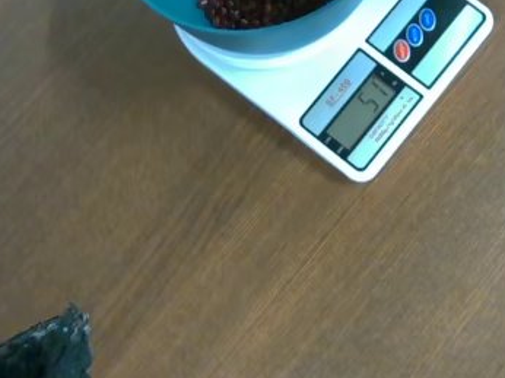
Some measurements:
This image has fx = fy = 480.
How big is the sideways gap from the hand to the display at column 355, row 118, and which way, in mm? 26 mm to the right
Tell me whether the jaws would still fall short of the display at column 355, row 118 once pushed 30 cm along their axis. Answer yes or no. no
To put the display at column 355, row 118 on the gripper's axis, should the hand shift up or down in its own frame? down
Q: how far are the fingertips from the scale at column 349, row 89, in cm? 24.7 cm
